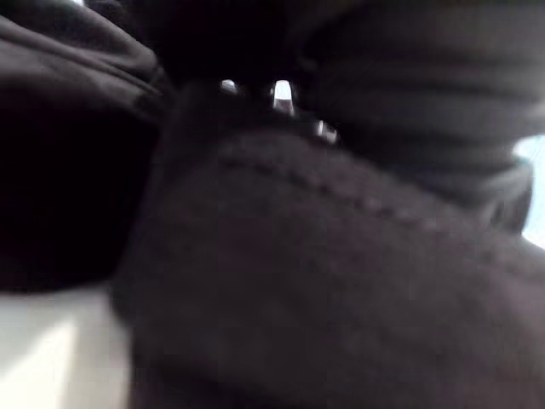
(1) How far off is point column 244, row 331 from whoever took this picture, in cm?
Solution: 3.7 cm
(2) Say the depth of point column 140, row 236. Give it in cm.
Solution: 4.8 cm
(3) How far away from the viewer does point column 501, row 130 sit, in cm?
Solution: 7.0 cm
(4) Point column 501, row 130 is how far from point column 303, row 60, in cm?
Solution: 5.8 cm
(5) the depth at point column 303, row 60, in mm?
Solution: 76 mm
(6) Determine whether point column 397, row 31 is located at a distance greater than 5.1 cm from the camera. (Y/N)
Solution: Y
